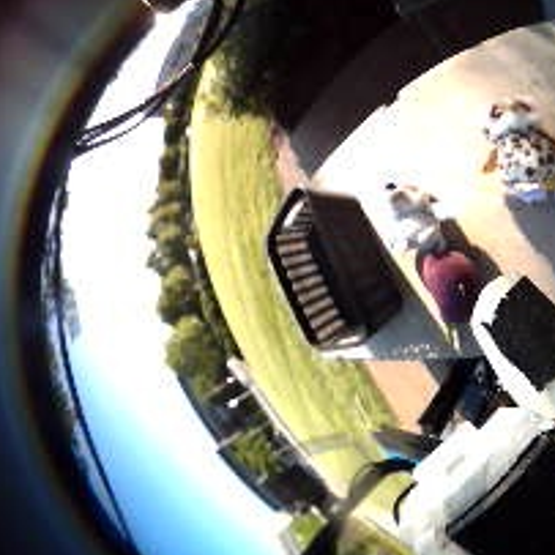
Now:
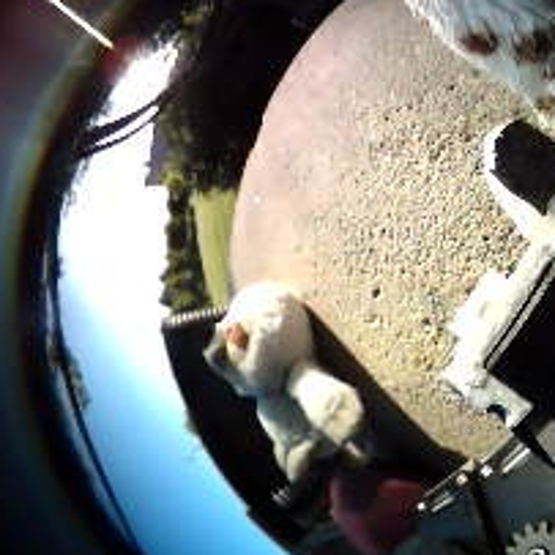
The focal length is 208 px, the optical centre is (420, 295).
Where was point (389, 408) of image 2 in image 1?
[456, 232]
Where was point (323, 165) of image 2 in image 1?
[453, 141]
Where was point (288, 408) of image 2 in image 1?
[425, 219]
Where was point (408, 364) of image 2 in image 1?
[471, 209]
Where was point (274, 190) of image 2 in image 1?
[414, 137]
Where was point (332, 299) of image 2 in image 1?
[443, 187]
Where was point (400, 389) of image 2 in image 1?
[465, 221]
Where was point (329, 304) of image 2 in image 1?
[441, 189]
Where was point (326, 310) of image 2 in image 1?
[438, 191]
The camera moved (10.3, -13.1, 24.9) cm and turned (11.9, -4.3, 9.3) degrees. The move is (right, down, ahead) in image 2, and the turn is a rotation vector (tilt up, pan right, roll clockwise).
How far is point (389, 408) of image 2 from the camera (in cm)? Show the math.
In image 1: (456, 232)
Lens distortion: too large to triangulate
Estimated depth ≈ 13.5 cm
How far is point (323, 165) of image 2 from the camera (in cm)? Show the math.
In image 1: (453, 141)
Lens distortion: too large to triangulate
Estimated depth ≈ 10.8 cm
